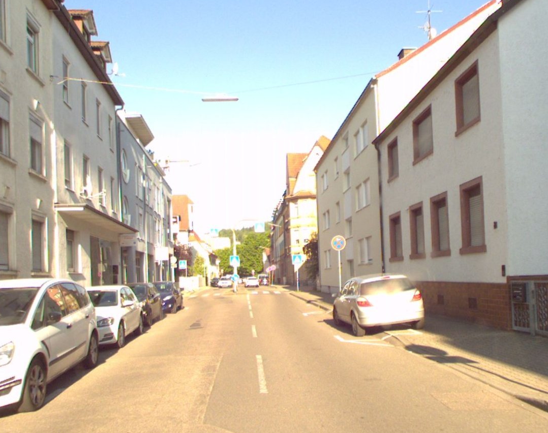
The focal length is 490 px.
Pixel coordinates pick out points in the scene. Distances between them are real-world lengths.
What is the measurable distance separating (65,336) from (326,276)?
29.9 metres

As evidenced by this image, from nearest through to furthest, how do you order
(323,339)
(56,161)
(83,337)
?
(83,337) < (323,339) < (56,161)

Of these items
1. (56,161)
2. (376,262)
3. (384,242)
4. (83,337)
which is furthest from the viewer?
(376,262)

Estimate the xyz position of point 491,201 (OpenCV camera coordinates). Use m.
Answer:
(5.15, -0.31, 11.87)

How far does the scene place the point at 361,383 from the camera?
6619 millimetres

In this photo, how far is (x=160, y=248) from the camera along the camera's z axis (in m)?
42.5

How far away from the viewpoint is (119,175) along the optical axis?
27813 mm

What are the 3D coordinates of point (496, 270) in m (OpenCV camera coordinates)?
(5.25, 1.28, 11.63)

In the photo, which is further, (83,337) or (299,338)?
(299,338)

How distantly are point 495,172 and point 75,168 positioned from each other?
620 inches

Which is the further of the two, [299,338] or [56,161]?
[56,161]

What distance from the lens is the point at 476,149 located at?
1269 centimetres

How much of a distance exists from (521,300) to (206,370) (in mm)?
6930

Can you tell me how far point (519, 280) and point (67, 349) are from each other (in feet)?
30.4

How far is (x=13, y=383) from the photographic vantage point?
5.39 m

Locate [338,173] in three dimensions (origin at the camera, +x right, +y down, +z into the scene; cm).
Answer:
(399, -253, 3077)

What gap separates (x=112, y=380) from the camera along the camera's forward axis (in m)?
7.29

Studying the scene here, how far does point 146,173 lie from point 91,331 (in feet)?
98.2

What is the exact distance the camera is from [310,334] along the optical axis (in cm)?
1256

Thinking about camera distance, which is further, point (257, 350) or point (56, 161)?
point (56, 161)

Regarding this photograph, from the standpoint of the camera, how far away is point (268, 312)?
67.6 feet

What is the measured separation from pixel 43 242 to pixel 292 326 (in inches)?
352

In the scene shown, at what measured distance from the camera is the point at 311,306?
968 inches
